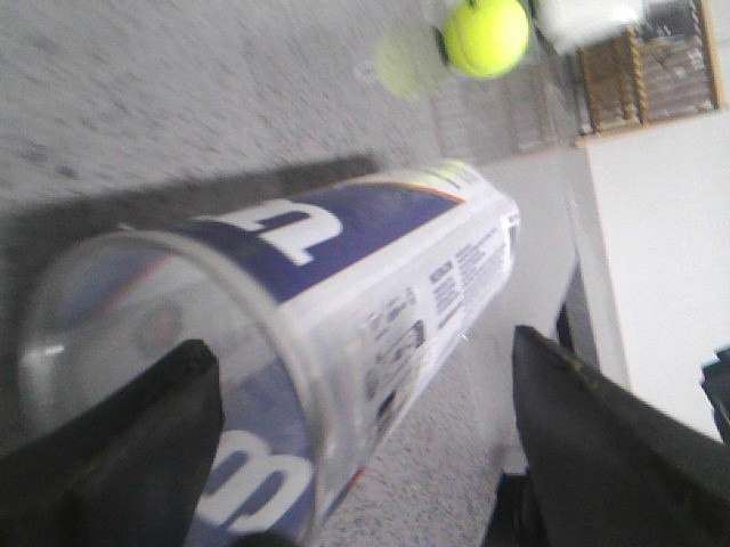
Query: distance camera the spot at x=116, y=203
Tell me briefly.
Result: Estimated at 5.5 in.
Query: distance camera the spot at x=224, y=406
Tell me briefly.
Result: Estimated at 4.5 in.
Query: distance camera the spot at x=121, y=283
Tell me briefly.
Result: Estimated at 4.9 in.
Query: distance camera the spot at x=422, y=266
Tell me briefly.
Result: Estimated at 5.8 in.
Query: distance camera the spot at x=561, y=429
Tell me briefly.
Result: Estimated at 3.6 in.
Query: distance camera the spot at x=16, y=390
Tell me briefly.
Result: Estimated at 4.5 in.
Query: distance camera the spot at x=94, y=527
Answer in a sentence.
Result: I'd say 2.5 in.
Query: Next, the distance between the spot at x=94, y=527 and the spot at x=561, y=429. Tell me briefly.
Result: About 2.7 in apart.
